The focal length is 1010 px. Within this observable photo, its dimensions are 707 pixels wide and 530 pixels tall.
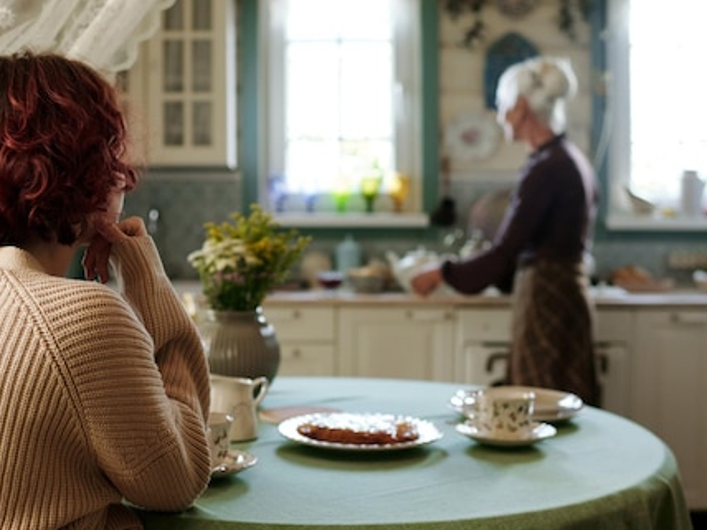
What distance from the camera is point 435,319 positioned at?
4.34 metres

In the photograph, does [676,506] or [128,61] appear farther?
[128,61]

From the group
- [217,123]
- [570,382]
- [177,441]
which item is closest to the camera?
[177,441]

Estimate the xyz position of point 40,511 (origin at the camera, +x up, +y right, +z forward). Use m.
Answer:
(-0.29, -0.37, 1.20)

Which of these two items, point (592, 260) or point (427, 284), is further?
point (592, 260)

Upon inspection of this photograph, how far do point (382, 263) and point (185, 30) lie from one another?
146cm

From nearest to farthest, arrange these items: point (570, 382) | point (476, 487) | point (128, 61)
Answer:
point (476, 487) < point (128, 61) < point (570, 382)

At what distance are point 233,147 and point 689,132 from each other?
231 cm

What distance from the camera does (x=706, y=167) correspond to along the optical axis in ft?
17.1

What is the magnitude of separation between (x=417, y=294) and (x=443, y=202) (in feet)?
2.64

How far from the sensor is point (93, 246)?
142cm

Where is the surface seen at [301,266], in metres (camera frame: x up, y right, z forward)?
(-0.01, -0.26, 5.02)

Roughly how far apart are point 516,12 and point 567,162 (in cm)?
165

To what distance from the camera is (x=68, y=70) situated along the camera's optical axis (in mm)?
1278

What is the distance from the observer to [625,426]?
79.8 inches

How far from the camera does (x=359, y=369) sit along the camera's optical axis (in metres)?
4.37

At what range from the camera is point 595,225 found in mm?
5071

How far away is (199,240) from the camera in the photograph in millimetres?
5028

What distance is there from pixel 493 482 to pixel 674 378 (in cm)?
299

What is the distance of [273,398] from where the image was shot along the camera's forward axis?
91.3 inches

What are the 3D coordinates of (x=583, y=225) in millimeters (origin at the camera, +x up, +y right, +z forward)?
(141, 820, 3618)

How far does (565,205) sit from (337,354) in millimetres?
1279

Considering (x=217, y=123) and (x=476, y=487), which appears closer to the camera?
(x=476, y=487)
